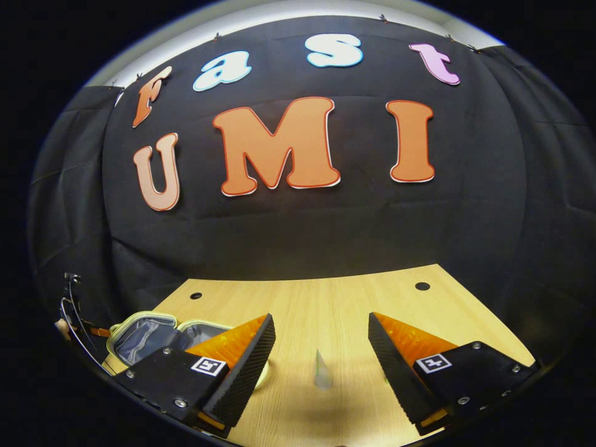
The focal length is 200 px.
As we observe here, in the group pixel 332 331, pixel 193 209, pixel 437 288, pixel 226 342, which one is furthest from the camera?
pixel 193 209

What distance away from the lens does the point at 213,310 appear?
0.555 metres

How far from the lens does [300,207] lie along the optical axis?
23.17 inches

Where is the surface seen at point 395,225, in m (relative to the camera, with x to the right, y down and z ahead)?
(0.307, 0.006, 0.577)

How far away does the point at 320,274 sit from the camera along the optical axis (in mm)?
671

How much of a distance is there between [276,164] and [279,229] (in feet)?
0.744

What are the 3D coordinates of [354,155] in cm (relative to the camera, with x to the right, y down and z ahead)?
(15.7, -21.9, 51.6)

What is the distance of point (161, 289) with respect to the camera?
0.661m

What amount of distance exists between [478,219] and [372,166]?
0.483m

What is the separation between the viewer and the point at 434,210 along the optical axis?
0.539m

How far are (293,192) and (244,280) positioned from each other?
0.437 meters

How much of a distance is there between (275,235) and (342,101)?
1.678ft

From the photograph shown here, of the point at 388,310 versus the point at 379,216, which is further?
the point at 379,216

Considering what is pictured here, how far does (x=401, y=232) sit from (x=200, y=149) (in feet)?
2.370

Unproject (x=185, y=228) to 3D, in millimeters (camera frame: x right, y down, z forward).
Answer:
(-416, 16, 653)

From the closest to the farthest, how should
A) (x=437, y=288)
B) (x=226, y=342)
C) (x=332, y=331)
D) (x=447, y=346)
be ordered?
(x=447, y=346), (x=226, y=342), (x=332, y=331), (x=437, y=288)

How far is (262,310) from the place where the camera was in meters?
0.548

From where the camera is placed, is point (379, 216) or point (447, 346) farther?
point (379, 216)

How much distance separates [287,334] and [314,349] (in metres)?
0.090

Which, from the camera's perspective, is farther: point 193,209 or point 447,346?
point 193,209

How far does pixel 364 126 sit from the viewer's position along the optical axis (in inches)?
18.98

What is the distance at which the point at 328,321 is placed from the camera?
0.467 m

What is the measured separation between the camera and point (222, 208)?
2.019ft
